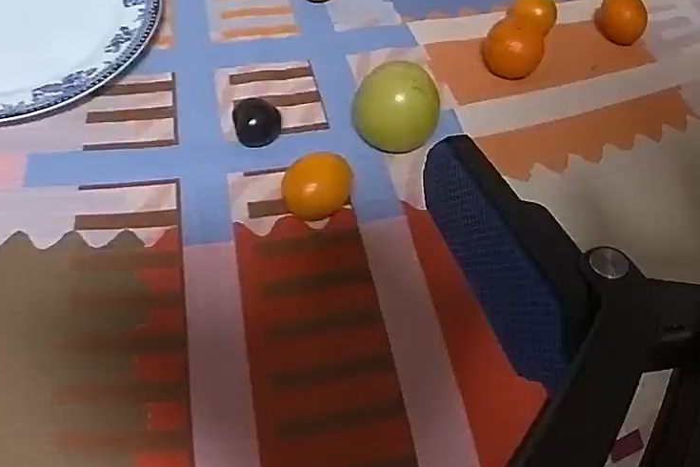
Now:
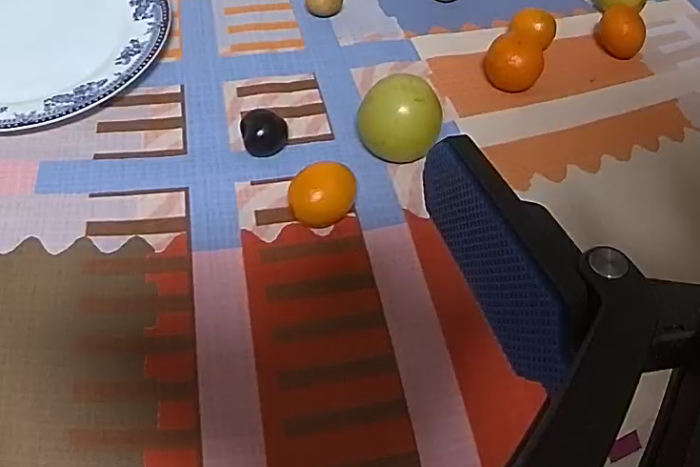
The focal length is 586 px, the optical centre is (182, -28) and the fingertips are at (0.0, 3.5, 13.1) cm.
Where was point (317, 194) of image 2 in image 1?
[312, 186]
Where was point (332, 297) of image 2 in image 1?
[327, 293]
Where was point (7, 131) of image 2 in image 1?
out of view
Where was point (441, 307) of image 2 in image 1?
[439, 303]
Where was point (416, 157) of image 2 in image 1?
[413, 147]
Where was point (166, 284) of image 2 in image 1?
[156, 279]
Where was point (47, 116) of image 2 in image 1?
[35, 106]
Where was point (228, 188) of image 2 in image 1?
[220, 179]
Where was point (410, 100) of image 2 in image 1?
[406, 88]
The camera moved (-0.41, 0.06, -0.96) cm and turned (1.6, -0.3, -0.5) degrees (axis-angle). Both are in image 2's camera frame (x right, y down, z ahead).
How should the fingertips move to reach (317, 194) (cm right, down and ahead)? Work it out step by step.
Same point in image 1: (312, 186)
Lens distortion: too large to triangulate
Depth by eye ~ 26.1 cm
Right of the camera ~ 6.5 cm
Down from the camera ~ 10.6 cm
Offset = (right, down, depth) - fingertips = (6.5, 10.6, 26.1) - (0.0, 3.5, 13.1) = (6.5, 7.1, 13.0) cm
Would closing now pinch that exact spot? no
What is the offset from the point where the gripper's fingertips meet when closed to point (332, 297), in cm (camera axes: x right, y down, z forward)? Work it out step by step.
Same point in image 1: (327, 293)
Lens distortion: too large to triangulate
Depth by eye ~ 23.3 cm
Right of the camera ~ 6.9 cm
Down from the camera ~ 14.9 cm
Offset = (right, down, depth) - fingertips = (6.9, 14.9, 23.3) - (0.0, 3.5, 13.1) = (6.9, 11.4, 10.2) cm
Would closing now pinch that exact spot? no
